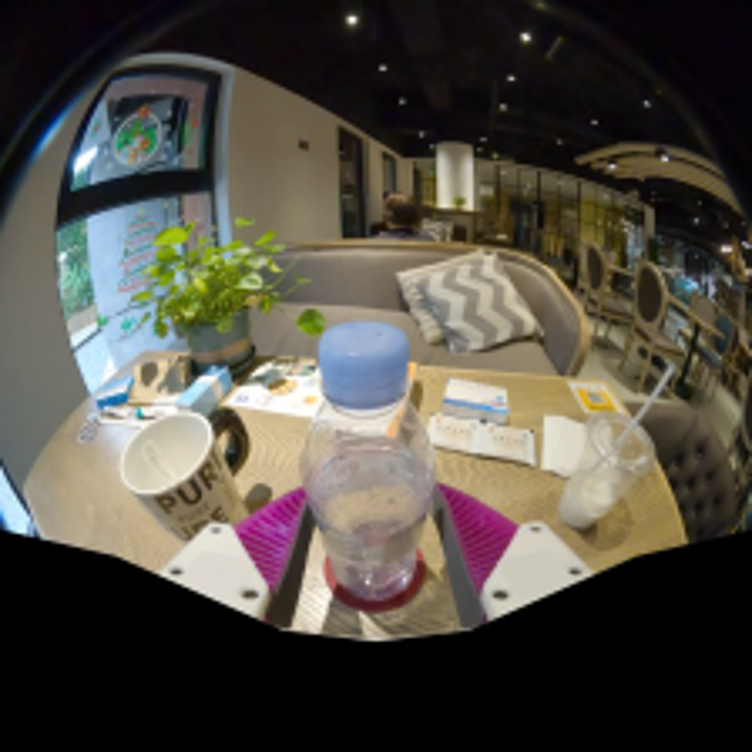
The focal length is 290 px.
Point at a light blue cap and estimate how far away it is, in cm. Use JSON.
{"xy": [364, 364], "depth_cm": 8.3}
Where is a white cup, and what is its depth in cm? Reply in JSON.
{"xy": [176, 464], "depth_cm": 20.3}
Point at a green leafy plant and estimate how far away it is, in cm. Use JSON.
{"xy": [206, 283], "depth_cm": 39.6}
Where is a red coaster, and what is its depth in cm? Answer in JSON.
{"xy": [377, 605], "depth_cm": 18.5}
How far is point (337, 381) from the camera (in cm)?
8.6
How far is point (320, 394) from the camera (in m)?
0.453
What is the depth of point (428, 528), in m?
0.252
